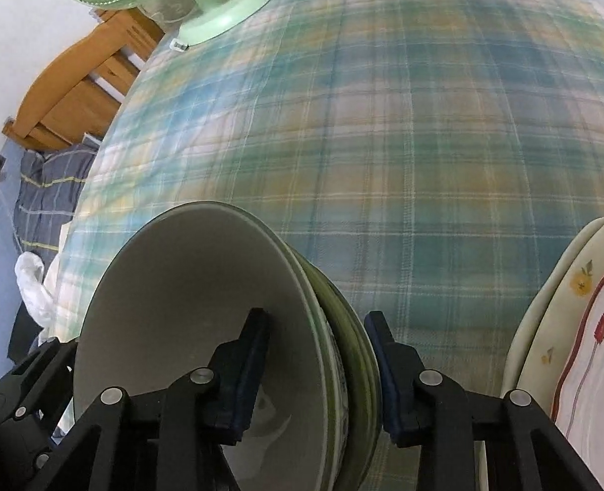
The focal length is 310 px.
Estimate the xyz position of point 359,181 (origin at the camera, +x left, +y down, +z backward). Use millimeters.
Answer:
(-36, -40, -185)

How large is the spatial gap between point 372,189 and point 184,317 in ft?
0.419

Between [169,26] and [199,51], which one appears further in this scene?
[169,26]

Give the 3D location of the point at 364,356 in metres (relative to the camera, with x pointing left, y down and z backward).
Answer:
(-0.018, 0.032, -0.084)

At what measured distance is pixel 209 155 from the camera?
0.245 meters

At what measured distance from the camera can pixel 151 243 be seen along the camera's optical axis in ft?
0.352

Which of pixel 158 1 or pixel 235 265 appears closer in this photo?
pixel 235 265

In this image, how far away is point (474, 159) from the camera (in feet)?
0.527

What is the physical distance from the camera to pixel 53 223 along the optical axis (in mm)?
723

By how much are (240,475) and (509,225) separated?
0.187 metres

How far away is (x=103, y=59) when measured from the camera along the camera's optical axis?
1.684ft

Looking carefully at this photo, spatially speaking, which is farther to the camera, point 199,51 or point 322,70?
point 199,51

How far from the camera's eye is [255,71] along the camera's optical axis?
0.872 feet

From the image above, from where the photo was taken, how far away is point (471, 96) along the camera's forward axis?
17.3 centimetres

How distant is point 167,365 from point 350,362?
9.0 centimetres

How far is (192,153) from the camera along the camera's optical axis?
0.840ft

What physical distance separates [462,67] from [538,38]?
103mm

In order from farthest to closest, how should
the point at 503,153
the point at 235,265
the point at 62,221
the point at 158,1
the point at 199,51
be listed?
the point at 62,221 > the point at 158,1 > the point at 199,51 > the point at 503,153 > the point at 235,265

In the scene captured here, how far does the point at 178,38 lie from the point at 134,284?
0.441 m

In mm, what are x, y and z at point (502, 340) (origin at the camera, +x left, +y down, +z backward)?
(-101, 49, -126)

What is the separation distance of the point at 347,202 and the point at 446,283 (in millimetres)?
76

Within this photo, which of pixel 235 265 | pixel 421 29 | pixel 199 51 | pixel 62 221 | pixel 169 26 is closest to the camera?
pixel 235 265

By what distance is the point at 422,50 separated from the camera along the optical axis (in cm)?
20.2
